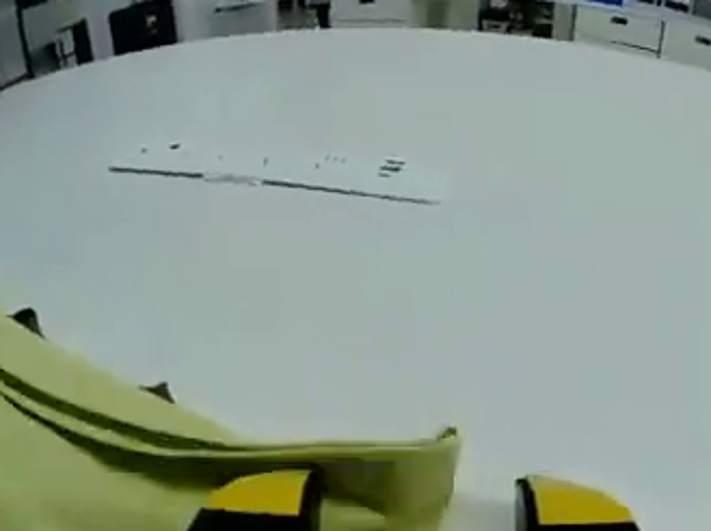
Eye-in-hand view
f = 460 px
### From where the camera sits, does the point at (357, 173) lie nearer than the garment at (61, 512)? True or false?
false

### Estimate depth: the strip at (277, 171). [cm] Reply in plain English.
Looks like 30.6 centimeters.

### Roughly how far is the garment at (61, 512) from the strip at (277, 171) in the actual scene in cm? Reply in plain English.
They're about 24.5 centimeters apart.

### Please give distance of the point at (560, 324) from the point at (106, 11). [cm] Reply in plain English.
About 328.4 centimeters, straight-line.

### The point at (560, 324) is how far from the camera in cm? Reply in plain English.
17.3 centimeters, roughly.

